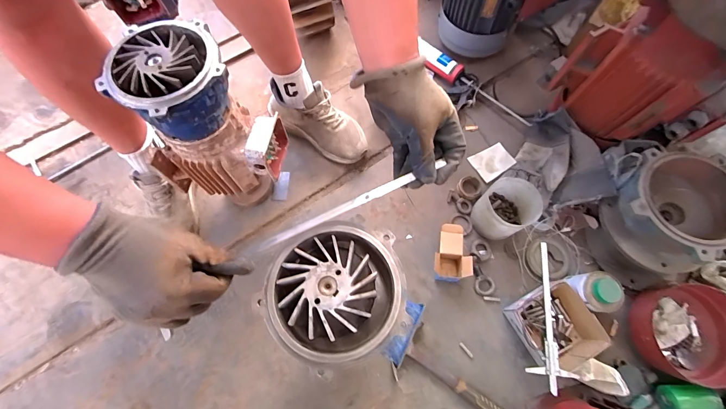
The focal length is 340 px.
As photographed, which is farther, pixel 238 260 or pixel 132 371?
pixel 132 371

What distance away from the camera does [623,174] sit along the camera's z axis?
75.0cm

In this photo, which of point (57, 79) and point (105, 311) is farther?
point (105, 311)

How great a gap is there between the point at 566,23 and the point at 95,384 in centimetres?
161.9

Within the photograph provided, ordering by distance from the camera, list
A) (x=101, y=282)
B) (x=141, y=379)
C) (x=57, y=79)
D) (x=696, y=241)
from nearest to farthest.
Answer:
(x=101, y=282), (x=57, y=79), (x=696, y=241), (x=141, y=379)

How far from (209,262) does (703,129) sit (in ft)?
2.847

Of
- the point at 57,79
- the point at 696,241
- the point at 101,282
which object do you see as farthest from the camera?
the point at 696,241

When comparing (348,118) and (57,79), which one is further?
(348,118)

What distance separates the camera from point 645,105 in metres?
0.675

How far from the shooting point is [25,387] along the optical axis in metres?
0.763

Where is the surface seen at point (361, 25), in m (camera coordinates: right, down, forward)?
(-0.001, -0.189, 0.359)

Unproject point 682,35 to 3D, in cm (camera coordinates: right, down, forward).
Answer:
(55.9, -29.6, 59.4)

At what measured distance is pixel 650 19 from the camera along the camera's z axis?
0.599 m

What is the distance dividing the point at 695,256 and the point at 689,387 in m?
0.281

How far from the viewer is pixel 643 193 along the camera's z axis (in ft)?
2.207

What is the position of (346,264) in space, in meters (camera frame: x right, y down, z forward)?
(-0.019, 0.069, 0.393)

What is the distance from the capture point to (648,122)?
70.7 cm

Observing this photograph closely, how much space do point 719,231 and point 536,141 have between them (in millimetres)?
393

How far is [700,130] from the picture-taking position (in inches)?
24.88

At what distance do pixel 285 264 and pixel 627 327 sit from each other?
0.801 metres

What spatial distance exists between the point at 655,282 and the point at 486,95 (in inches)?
23.58

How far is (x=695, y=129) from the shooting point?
635 millimetres

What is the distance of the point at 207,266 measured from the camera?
35.1 centimetres
